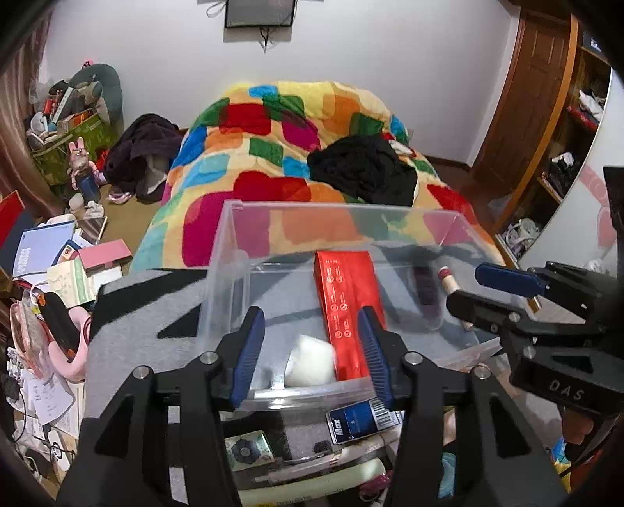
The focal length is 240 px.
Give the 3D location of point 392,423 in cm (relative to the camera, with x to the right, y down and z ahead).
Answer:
(5.4, 11.6, 12.5)

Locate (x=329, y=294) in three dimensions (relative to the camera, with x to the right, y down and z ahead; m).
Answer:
(0.015, 0.037, 0.206)

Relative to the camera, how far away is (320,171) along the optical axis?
0.608 meters

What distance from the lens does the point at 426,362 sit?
70 mm

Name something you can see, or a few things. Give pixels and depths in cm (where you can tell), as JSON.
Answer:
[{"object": "wooden wardrobe", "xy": [546, 98]}, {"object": "black garment", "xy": [363, 172], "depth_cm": 60.4}, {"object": "blue Max box", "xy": [359, 423], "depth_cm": 13.2}, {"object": "clear plastic bin", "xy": [343, 209]}, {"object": "red box", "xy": [347, 296], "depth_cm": 20.6}, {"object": "colourful quilt", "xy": [273, 156], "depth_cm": 60.2}]

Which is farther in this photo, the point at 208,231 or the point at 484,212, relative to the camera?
the point at 484,212

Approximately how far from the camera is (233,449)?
0.359 feet

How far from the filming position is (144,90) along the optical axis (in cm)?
100.8

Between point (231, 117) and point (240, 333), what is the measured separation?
69.6 cm

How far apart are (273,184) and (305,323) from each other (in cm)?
33.4

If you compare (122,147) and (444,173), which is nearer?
(122,147)

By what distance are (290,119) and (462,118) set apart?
1.924m

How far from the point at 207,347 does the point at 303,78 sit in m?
1.677

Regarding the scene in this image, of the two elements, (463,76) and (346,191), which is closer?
(346,191)

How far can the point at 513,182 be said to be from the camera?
4.844ft

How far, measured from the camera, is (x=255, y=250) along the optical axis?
238 mm

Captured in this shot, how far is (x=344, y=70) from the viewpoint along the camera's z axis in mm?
1268

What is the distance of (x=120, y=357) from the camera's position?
146mm
